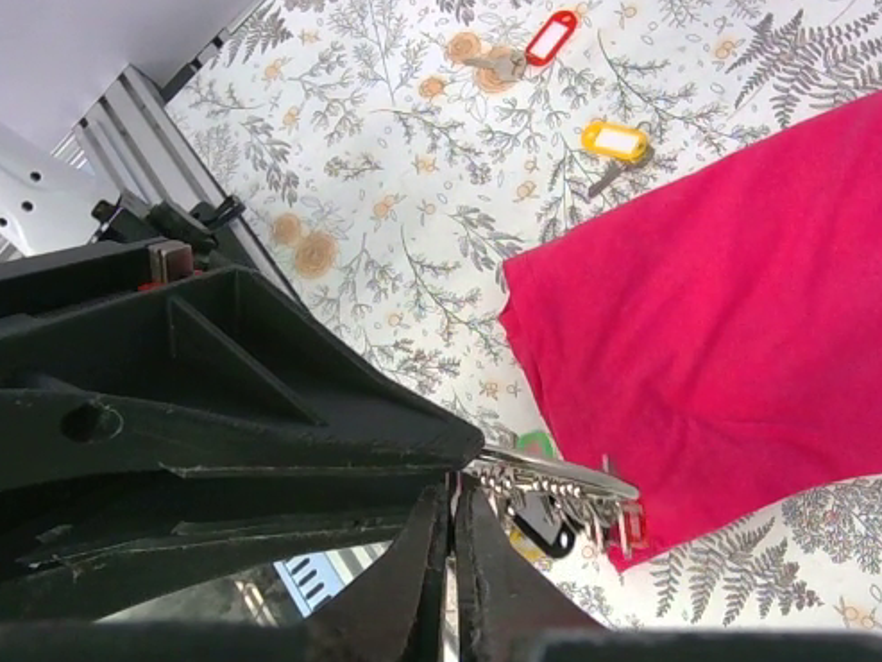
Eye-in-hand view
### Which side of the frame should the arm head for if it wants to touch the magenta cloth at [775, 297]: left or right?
Right

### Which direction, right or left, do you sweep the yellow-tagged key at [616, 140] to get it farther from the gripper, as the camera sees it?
Right

